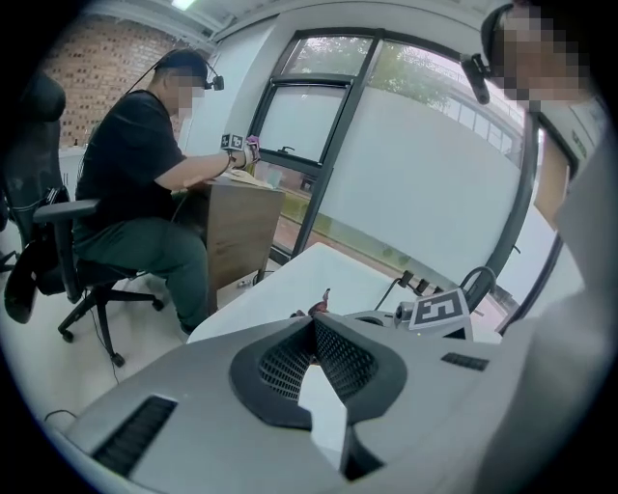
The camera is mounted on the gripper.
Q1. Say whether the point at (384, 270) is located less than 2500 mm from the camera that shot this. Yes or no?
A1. yes

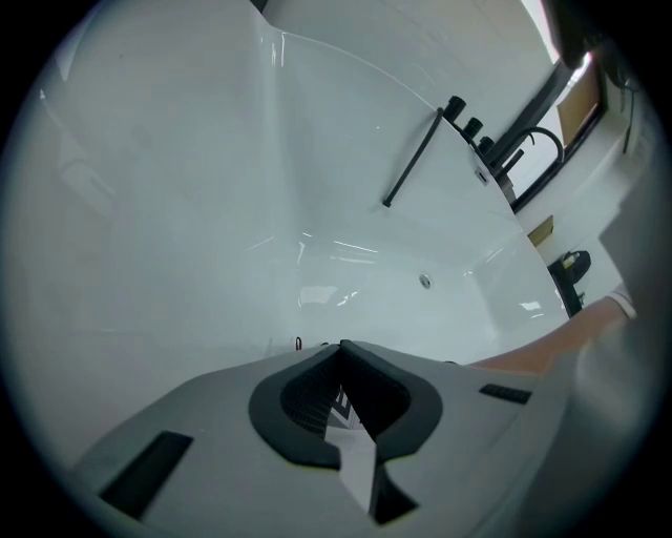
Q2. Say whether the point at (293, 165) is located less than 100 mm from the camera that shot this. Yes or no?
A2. no

